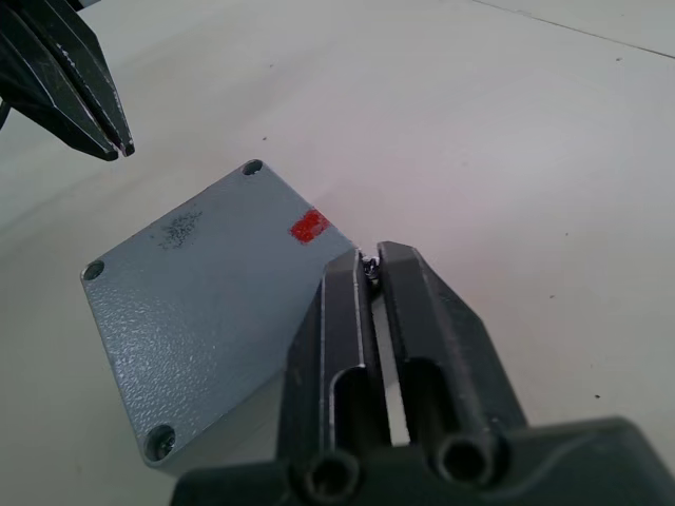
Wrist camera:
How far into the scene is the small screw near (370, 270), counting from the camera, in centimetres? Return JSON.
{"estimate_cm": 10.9}

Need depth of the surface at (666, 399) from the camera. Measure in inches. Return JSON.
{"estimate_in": 4.8}

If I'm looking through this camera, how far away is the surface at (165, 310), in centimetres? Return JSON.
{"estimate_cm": 10.9}

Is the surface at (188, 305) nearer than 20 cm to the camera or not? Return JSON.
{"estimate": true}

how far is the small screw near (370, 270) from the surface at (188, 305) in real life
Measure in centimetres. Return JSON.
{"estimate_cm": 4.9}

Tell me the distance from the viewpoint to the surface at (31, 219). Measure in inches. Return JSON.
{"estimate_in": 8.7}

